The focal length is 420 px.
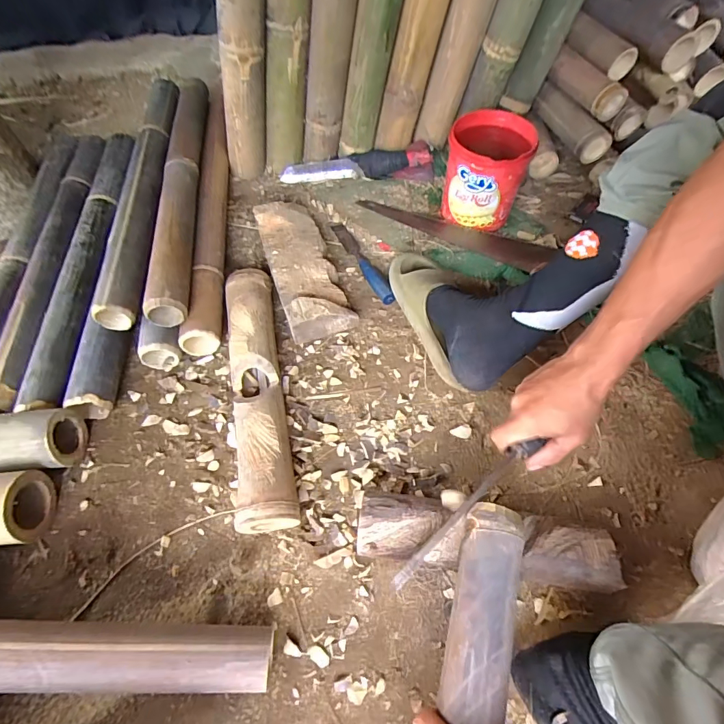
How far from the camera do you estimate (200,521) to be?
527 millimetres

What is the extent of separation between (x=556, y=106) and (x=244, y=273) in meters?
0.726

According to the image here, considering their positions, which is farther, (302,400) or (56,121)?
(56,121)

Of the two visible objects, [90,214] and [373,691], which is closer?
[373,691]

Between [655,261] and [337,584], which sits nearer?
[655,261]

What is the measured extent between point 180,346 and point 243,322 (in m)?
0.100

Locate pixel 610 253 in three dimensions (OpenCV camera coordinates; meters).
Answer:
(0.282, -0.123, 0.475)

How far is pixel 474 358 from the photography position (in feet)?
1.768

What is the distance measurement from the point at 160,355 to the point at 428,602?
49.7cm

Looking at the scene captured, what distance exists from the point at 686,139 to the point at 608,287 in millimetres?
161

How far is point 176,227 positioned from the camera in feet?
2.174

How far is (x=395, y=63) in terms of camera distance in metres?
0.774

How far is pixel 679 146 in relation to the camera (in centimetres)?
43.5

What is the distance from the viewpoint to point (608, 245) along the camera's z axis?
0.476 m

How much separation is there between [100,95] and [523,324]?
1182mm

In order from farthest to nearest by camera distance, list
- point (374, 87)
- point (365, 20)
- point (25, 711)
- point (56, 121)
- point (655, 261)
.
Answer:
point (56, 121) → point (374, 87) → point (365, 20) → point (25, 711) → point (655, 261)

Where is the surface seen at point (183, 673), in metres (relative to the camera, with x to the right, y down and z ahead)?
(-0.167, 0.291, 0.392)

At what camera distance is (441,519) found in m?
0.460

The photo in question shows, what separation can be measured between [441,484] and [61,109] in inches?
49.14

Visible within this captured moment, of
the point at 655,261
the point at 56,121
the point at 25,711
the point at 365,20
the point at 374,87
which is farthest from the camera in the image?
the point at 56,121

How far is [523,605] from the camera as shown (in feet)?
1.524

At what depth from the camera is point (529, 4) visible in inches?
28.09

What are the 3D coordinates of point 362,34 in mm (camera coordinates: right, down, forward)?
(1, -581, 744)
